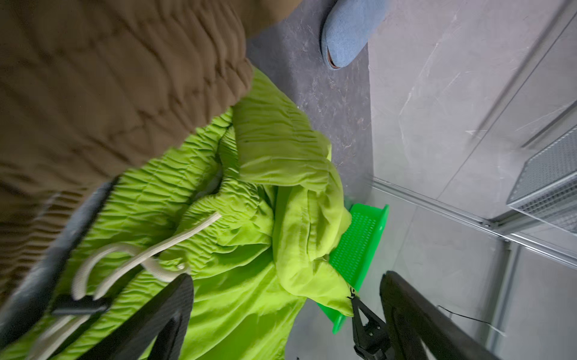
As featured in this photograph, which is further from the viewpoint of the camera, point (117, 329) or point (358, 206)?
point (358, 206)

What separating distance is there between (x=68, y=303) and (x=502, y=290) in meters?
0.986

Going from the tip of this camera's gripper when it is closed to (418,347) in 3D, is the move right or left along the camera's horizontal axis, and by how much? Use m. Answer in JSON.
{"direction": "right", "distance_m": 0.050}

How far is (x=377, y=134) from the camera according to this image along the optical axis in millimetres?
595

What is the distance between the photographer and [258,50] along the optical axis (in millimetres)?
171

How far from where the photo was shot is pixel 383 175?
81.8 centimetres

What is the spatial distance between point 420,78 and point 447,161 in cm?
28.4

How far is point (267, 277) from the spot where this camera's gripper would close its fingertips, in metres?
0.219

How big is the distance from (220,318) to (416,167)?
0.667 meters

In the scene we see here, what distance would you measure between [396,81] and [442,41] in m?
0.102

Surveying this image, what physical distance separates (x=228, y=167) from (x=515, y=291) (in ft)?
3.133

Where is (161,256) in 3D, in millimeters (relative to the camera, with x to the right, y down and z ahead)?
(-87, 54, 138)

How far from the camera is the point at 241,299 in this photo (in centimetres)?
23.3

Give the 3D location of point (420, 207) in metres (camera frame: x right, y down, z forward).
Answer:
(0.536, 0.138, 0.817)

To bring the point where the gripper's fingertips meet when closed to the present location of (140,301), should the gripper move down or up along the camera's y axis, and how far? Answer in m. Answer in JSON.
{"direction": "down", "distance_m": 0.032}

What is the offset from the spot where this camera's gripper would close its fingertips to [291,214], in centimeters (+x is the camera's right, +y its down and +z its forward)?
(0.4, -1.4, 9.2)

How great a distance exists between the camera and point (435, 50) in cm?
32.7

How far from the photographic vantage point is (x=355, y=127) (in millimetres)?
432

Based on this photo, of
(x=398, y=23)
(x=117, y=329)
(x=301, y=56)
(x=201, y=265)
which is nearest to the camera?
(x=117, y=329)

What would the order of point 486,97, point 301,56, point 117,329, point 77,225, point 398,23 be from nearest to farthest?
point 117,329
point 77,225
point 301,56
point 398,23
point 486,97

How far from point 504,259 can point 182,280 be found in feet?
3.230

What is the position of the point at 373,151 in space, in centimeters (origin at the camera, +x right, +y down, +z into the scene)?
(29.0, -6.3, 69.4)

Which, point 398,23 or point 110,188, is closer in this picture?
point 110,188

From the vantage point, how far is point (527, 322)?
597mm

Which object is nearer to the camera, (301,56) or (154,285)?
(154,285)

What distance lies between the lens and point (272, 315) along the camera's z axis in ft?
1.194

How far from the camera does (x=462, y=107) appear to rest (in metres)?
0.388
